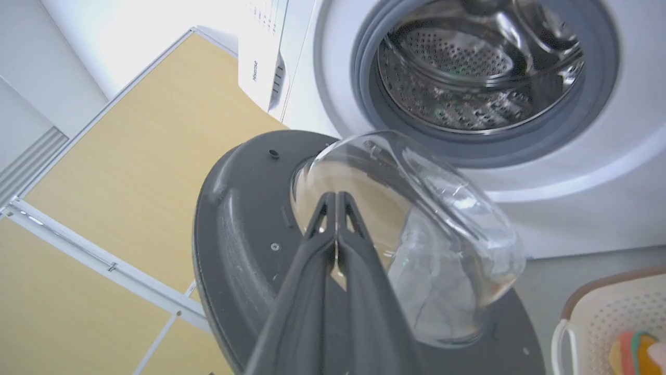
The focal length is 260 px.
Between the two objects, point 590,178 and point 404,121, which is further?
point 404,121

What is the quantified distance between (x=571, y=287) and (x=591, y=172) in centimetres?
30.3

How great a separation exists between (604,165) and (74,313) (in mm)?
1562

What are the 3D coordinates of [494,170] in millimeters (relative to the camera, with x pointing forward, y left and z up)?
(466, -296, 27)

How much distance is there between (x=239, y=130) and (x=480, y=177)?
1.065 metres

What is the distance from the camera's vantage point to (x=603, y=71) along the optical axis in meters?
0.276

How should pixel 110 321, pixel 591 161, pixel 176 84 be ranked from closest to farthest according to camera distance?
pixel 591 161 < pixel 110 321 < pixel 176 84

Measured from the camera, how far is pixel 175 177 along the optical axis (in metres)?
1.126

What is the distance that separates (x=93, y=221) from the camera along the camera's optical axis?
100.6 centimetres

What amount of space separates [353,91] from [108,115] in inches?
49.12

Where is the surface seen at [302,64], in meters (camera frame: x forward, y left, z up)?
(0.451, 0.054, 0.211)

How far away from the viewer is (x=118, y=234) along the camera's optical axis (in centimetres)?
101.7

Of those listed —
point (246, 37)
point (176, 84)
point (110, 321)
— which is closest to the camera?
point (246, 37)

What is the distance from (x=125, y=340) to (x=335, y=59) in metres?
1.228

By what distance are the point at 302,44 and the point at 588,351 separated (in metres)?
0.678

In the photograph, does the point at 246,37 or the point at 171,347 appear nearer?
the point at 246,37

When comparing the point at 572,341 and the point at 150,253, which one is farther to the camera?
the point at 150,253

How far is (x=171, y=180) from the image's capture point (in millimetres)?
1119

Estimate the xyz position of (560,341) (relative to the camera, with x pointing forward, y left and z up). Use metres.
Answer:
(0.384, -0.359, -0.247)

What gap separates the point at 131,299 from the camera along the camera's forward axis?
3.175 ft

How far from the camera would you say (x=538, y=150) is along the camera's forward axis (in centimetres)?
39.3

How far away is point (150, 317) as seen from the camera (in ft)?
3.173

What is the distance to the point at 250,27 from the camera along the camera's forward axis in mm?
432
